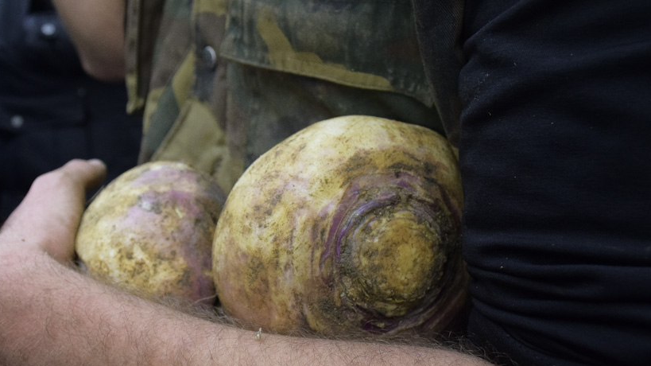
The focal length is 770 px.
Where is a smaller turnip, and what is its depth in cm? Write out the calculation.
Location: (153, 232)
Endpoints: (76, 248), (217, 218)
Apparent size = √((217 − 76)² + (248 − 218)²) = 144 px
Physical size ≈ 8.5 cm
Depth = focal length × physical size ÷ apparent size = 770 × 8.5 ÷ 144 = 45.5 cm
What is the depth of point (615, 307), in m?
0.279
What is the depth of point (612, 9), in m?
0.275
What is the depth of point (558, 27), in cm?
28.8
